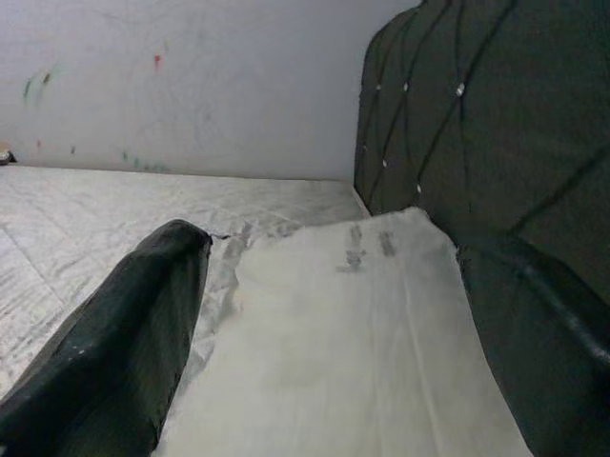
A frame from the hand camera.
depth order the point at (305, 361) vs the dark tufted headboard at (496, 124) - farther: the dark tufted headboard at (496, 124)
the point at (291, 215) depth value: 106.2 centimeters
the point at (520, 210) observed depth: 40.3 centimeters
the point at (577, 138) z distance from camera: 33.1 centimeters
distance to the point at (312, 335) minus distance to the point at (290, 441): 8.3 centimeters
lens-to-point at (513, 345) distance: 7.9 centimeters
